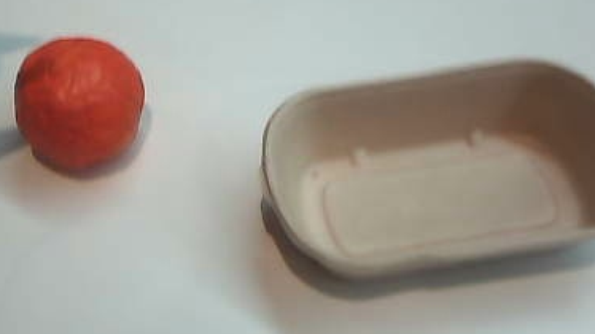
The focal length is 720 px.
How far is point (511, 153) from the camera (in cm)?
42.2
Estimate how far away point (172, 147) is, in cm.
44.1
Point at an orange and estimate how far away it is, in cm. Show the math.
Pixel: (78, 85)
Endpoints: (79, 38), (79, 169)
Size in the image = 169 - 38 = 131 px
Real size: about 7.3 cm
Distance from the camera = focal length * real size / size in the image = 720 * 7.3 / 131 = 40.1 cm
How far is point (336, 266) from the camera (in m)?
0.340
